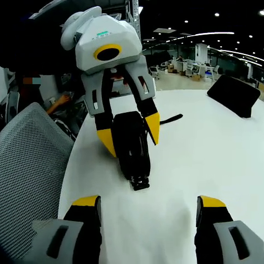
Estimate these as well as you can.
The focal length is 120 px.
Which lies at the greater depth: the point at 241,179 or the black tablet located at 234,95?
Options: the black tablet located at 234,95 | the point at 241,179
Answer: the black tablet located at 234,95
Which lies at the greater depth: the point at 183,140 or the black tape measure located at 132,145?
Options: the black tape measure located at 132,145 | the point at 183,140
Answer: the point at 183,140
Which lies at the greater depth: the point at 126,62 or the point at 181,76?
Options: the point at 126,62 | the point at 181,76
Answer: the point at 181,76
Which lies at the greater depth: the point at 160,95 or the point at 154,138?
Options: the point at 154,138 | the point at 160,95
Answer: the point at 160,95
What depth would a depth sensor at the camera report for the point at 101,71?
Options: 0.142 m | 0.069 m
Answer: 0.142 m
